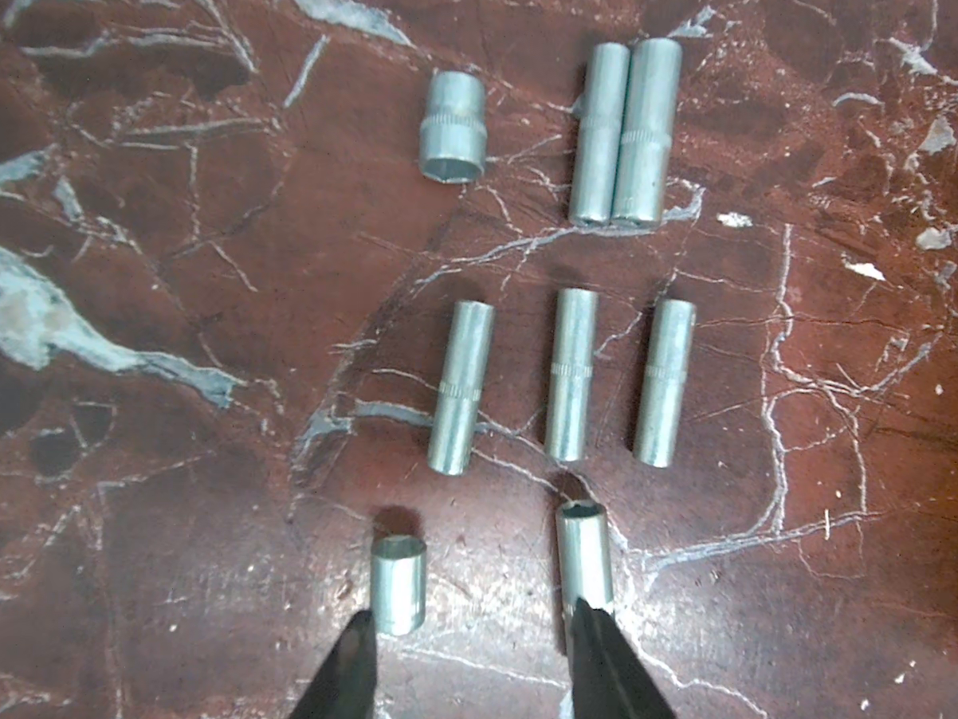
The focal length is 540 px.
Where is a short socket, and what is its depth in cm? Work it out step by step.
Location: (455, 99)
Endpoints: (421, 126), (484, 128)
Span in pixels = sqrt((484 - 421)**2 + (128 - 126)**2) = 63 px
Actual span ~ 1.7 cm
Distance = focal length * actual span / span in pixels = 540 * 1.7 / 63 = 14.6 cm
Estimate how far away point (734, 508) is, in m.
0.172
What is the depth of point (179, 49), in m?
0.144
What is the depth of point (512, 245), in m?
0.159
